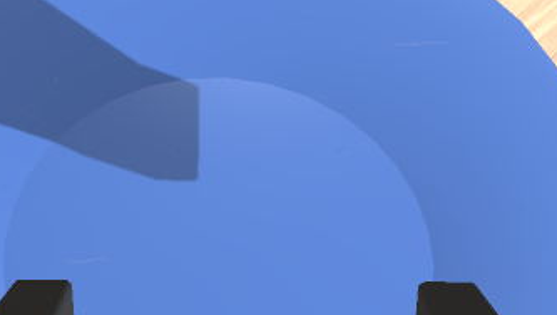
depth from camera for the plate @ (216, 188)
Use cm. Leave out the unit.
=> 20.7
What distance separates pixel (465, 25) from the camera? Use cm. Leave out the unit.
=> 18.4
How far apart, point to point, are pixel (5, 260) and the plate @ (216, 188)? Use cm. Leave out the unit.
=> 5.4
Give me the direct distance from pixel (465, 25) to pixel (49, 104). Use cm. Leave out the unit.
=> 8.9
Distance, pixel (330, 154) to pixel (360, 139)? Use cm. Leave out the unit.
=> 0.7
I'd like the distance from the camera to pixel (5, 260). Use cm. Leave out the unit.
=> 21.3
